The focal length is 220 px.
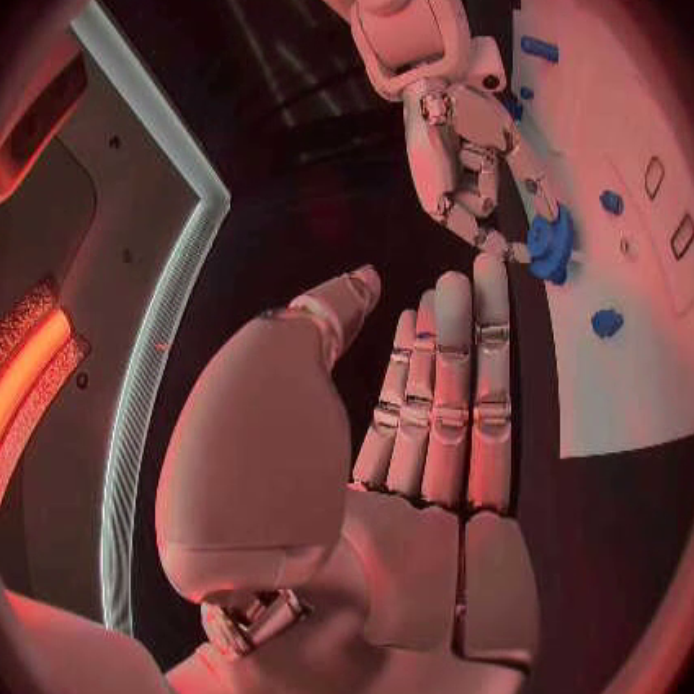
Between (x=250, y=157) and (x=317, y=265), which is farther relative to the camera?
(x=250, y=157)

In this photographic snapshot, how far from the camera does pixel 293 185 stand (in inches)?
44.01

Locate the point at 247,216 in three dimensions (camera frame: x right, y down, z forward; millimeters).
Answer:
(-586, -629, 1144)

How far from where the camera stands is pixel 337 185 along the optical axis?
1003 millimetres

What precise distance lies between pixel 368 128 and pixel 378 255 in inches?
29.67

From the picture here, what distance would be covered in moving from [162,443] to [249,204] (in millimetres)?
1183

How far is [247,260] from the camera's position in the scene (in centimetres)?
99.4

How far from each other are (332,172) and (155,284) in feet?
3.52

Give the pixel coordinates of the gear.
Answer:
(547, 245)

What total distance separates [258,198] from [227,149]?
41.3cm

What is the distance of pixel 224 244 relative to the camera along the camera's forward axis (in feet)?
3.67

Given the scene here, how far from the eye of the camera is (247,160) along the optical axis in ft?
3.96

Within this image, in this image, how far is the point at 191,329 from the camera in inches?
37.53

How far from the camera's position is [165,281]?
92.6 centimetres

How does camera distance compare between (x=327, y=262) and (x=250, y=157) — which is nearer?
(x=327, y=262)

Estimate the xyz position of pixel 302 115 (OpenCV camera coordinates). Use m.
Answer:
(-0.258, -1.129, 1.042)

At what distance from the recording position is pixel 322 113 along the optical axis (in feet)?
3.35
